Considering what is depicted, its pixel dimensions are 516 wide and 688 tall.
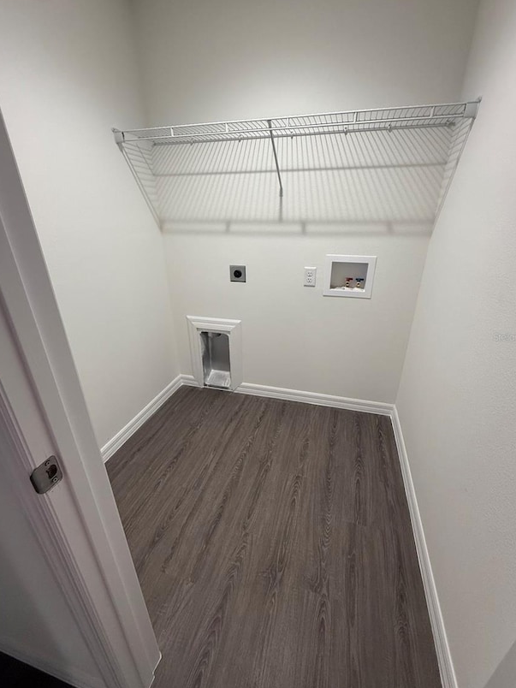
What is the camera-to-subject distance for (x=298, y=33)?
1442 millimetres

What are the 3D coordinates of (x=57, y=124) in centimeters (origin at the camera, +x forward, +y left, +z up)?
(129, 92, 102)

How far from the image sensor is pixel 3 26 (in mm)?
1051

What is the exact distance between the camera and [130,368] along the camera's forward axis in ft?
6.49

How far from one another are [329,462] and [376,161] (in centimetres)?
182

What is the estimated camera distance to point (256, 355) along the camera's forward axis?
7.63 ft

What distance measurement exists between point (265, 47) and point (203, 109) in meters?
0.46

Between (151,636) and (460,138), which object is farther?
(460,138)

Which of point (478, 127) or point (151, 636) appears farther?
point (478, 127)

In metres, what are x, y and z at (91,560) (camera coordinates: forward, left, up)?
(0.67, 0.38, -0.49)

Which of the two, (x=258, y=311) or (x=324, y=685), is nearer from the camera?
(x=324, y=685)

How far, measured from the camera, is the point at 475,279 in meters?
1.03

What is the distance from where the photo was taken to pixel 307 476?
1.69 meters

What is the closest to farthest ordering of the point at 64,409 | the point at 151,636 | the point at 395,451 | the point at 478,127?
the point at 64,409, the point at 151,636, the point at 478,127, the point at 395,451

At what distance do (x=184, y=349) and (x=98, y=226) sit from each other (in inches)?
46.1

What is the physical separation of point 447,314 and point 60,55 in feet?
6.92

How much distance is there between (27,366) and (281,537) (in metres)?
1.36

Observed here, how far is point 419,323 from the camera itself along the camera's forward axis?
1.70 m

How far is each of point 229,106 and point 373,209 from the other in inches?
41.6

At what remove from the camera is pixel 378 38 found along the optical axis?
1372 millimetres

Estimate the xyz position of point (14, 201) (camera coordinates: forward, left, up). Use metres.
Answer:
(0.42, 0.36, 0.21)

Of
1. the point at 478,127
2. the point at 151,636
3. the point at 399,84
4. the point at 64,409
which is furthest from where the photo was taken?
the point at 399,84

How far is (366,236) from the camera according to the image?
1.74 m
